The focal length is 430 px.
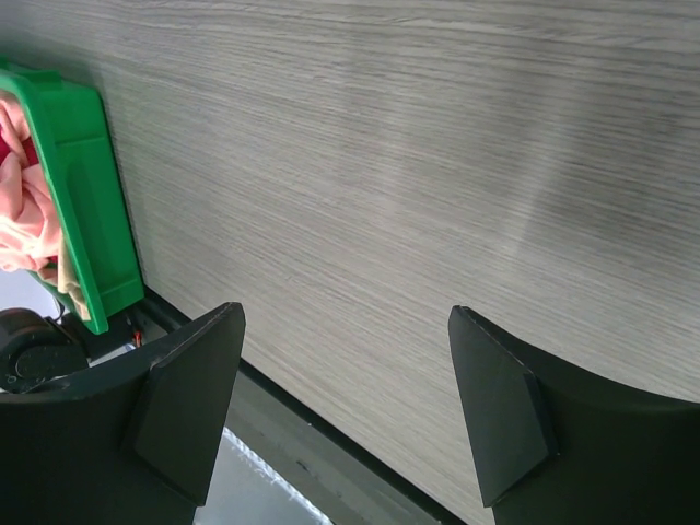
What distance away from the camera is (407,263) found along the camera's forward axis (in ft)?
0.745

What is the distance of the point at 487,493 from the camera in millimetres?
108

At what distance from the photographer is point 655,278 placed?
0.157m

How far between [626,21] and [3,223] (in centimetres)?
45.2

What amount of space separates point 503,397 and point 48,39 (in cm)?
48.4

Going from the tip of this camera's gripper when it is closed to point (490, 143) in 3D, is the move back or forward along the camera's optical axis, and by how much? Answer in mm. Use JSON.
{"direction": "forward", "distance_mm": 26}

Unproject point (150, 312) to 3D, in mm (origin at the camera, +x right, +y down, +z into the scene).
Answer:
(-221, 55, 468)

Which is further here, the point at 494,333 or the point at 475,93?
the point at 475,93

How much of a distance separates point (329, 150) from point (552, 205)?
0.382 ft

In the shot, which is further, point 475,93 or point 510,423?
point 475,93

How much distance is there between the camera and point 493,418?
0.338 feet

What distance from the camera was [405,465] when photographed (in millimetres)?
297

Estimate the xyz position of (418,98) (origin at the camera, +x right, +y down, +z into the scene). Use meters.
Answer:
(0.029, -0.072, 0.188)

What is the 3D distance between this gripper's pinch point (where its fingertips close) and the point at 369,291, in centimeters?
10.5

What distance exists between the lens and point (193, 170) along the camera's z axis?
12.61 inches

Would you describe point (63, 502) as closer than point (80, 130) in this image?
Yes

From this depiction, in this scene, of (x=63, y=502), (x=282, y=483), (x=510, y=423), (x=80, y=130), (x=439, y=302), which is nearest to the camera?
(x=63, y=502)

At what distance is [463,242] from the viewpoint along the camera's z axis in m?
0.202

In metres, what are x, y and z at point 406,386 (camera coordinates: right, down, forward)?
(0.034, 0.077, 0.265)

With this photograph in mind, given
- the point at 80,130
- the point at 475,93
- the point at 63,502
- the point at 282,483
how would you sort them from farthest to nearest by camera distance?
the point at 282,483 > the point at 80,130 > the point at 475,93 > the point at 63,502

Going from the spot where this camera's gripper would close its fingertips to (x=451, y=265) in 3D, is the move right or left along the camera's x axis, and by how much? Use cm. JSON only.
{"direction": "right", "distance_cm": 5.2}

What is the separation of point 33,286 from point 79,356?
37.3cm

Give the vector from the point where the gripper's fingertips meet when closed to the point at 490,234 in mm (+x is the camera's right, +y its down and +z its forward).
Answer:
(65, -30, 42)

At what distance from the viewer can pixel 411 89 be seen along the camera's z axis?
188 millimetres

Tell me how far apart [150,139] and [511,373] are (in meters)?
0.340

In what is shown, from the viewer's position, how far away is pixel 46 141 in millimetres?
331

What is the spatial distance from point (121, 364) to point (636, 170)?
0.167 metres
